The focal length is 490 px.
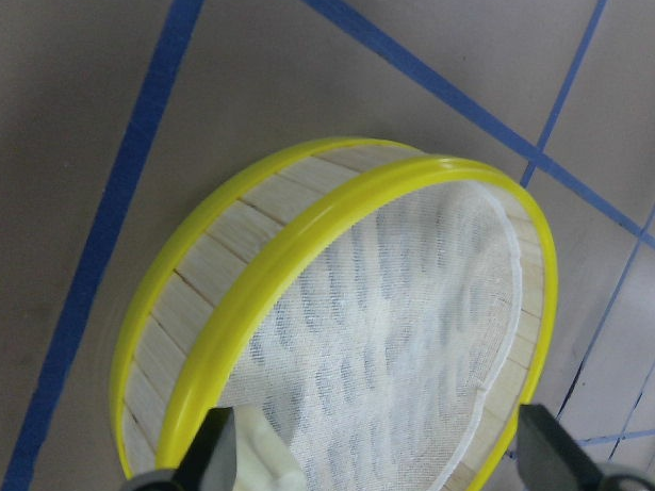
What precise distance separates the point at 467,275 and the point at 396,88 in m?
0.11

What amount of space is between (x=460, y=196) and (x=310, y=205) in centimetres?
9.9

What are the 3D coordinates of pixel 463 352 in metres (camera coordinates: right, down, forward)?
(0.082, 0.064, 0.297)

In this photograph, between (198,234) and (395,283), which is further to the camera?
(395,283)

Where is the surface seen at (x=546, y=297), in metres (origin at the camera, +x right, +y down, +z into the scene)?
(0.121, 0.029, 0.269)

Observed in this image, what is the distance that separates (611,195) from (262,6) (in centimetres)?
35.0

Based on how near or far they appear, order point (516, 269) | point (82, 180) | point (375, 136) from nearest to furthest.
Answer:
point (82, 180) → point (375, 136) → point (516, 269)

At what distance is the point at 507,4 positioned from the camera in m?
0.26

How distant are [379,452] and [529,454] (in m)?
0.16

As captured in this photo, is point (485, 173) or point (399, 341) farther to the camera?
point (399, 341)

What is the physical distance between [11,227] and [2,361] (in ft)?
0.16

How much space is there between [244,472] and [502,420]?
0.16 metres

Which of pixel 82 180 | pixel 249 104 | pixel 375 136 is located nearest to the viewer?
pixel 82 180

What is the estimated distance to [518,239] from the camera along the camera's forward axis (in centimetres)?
25.5

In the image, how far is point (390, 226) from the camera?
0.22 m

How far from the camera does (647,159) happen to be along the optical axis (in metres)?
0.43

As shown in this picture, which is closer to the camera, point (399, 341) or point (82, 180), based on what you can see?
point (82, 180)

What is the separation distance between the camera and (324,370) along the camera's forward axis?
0.23 meters

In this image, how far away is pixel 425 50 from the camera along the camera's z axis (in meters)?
0.24

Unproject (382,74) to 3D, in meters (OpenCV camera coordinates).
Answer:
(0.026, -0.080, 0.229)

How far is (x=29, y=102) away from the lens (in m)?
0.15

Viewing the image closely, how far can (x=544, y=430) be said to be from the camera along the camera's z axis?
0.13m

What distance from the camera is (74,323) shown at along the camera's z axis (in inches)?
7.20
